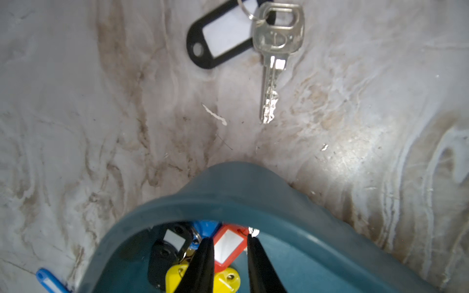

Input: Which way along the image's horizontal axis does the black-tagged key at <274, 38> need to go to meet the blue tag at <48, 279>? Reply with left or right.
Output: Left.
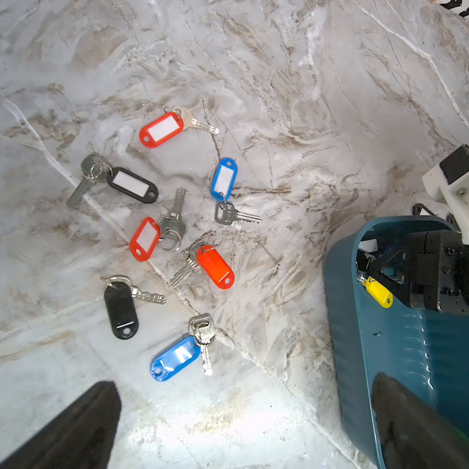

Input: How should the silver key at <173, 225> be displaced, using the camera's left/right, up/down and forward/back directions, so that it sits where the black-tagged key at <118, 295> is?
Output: 1.7in to the left, 2.3in down, 1.0in back.
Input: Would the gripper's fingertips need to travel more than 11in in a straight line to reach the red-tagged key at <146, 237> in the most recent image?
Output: Nope.
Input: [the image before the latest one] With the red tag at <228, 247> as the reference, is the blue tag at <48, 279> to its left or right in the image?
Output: Left.
